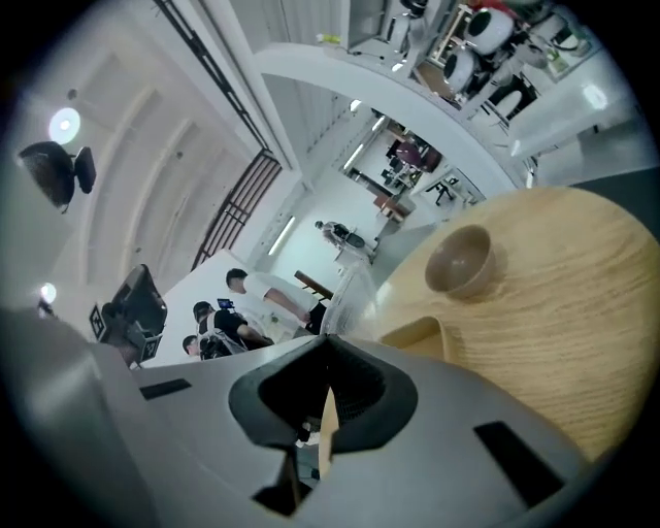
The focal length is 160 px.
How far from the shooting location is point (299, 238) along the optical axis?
13.987 feet

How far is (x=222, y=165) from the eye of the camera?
4.45 metres

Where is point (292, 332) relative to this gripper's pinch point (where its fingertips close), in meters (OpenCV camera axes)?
(-0.413, 0.736, 1.486)

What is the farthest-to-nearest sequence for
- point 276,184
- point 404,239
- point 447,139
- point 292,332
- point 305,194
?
1. point 305,194
2. point 276,184
3. point 404,239
4. point 292,332
5. point 447,139

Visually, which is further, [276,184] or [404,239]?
[276,184]

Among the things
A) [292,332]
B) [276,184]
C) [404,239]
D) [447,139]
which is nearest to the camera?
[447,139]

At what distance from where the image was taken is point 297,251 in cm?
428.2

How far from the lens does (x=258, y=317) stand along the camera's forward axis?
1655 mm

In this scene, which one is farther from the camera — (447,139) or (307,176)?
(307,176)

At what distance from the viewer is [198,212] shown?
478.5cm

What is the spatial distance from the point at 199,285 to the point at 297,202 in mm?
3306

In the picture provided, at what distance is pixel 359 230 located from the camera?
4.17m

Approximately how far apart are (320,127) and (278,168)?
1270 mm

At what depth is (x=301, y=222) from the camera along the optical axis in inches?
166.95

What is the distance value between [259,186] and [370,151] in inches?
204.30

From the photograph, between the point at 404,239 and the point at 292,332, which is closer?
the point at 292,332

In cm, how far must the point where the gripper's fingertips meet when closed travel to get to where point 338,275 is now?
415.1

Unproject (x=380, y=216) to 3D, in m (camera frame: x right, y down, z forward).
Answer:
(1.363, -1.235, 4.114)

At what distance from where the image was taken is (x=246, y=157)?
4175 mm

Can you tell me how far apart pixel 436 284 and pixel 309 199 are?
4.42m

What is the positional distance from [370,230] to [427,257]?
3.98m

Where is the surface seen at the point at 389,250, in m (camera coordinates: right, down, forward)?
(1.188, -0.215, 3.044)

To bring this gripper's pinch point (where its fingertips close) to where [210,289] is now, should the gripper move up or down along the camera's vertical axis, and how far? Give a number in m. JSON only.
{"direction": "down", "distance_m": 0.313}

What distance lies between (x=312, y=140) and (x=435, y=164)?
8.563 ft

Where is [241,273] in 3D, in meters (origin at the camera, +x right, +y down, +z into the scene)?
(-1.000, 0.148, 1.613)

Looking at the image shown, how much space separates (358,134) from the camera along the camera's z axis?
458.1cm

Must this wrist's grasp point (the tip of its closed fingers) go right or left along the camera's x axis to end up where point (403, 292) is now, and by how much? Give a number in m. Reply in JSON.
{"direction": "right", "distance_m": 0.188}
